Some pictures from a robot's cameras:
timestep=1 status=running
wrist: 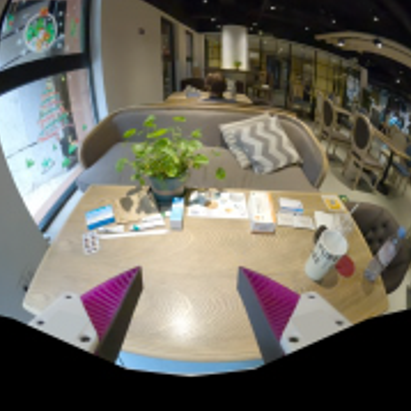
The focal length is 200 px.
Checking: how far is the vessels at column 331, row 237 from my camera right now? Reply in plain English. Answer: 47.5 centimetres, roughly.
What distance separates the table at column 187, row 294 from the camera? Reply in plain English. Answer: About 47.0 centimetres from the camera.
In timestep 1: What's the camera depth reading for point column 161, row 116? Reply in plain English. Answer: Depth: 152.4 centimetres.
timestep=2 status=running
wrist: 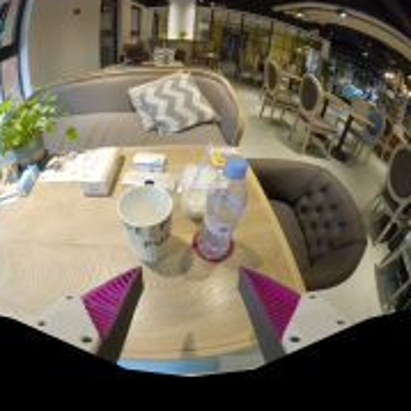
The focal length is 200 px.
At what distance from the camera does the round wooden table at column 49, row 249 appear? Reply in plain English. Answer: Roughly 34.6 centimetres from the viewpoint.
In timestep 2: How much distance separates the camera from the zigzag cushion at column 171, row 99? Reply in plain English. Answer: Depth: 113.6 centimetres.
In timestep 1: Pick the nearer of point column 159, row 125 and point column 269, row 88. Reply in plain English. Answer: The nearer one is point column 159, row 125.
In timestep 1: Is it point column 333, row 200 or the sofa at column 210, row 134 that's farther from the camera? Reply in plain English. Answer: My answer is the sofa at column 210, row 134.
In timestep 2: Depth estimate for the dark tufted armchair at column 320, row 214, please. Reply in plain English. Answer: Looks like 77.2 centimetres.
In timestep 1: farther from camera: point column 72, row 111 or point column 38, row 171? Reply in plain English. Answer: That would be point column 72, row 111.
